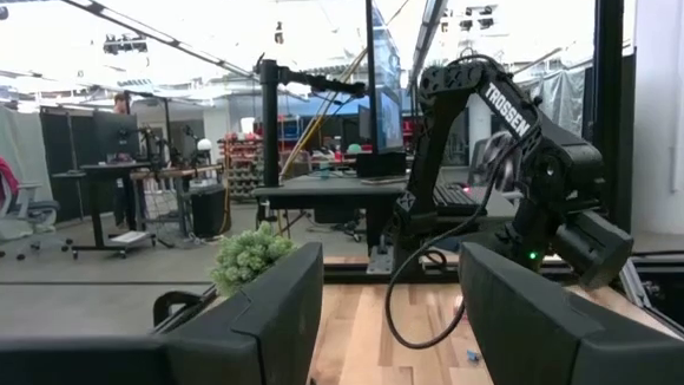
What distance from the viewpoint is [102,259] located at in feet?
11.952

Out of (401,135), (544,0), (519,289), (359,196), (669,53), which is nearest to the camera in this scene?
(519,289)

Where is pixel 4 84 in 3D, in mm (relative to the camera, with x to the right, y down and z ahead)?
(-4034, -1290, 4684)

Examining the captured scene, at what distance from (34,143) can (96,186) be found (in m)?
0.830

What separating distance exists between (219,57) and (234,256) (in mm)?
4823

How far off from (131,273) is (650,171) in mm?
4735

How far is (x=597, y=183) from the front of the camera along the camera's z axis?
1.364 feet

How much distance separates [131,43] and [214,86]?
1.088 m

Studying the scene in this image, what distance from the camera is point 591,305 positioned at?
0.065m

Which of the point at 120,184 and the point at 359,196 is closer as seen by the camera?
the point at 359,196

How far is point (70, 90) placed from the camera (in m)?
4.925

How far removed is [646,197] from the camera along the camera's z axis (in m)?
3.476

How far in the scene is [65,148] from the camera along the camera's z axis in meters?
3.997

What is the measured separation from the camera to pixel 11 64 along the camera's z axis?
4.615 m

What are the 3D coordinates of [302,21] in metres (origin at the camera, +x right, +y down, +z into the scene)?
(-0.499, -2.161, 4.845)

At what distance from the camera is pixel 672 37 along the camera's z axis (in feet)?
10.307

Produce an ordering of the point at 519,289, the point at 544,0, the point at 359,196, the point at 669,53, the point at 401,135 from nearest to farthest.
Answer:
the point at 519,289 → the point at 359,196 → the point at 401,135 → the point at 669,53 → the point at 544,0

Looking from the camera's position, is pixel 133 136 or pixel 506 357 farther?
pixel 133 136

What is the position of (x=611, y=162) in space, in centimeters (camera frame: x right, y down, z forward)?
(47.7, -5.3, 65.2)

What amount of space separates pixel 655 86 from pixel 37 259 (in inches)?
234.63

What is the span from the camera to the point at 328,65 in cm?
504.4

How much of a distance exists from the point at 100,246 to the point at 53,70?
2603mm
